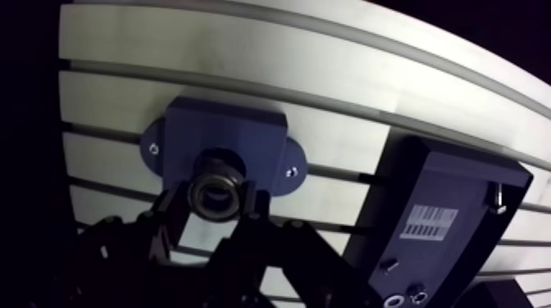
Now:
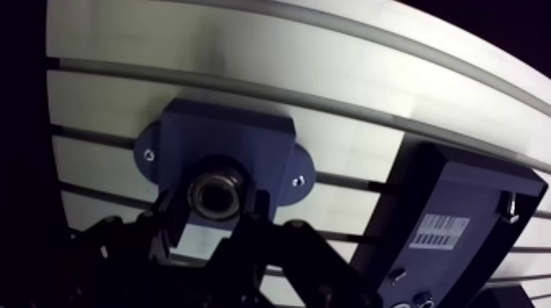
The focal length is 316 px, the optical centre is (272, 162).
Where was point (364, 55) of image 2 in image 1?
[351, 55]
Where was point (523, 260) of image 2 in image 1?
[516, 253]
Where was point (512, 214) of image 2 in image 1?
[499, 205]
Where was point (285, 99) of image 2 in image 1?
[279, 96]
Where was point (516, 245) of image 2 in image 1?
[506, 237]
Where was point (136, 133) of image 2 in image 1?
[142, 129]
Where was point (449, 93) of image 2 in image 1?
[433, 90]
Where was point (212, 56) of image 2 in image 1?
[212, 57]
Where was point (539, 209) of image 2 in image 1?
[526, 201]
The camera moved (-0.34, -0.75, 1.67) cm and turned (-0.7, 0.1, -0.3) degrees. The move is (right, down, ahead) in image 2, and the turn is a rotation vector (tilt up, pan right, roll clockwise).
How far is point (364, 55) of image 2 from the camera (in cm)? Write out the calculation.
Match in image 1: (351, 55)
Lens distortion: too large to triangulate
Depth by eye ≈ 17.2 cm
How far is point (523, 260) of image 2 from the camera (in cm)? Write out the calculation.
Match in image 1: (516, 253)
Lens distortion: too large to triangulate
Depth by eye ≈ 27.4 cm
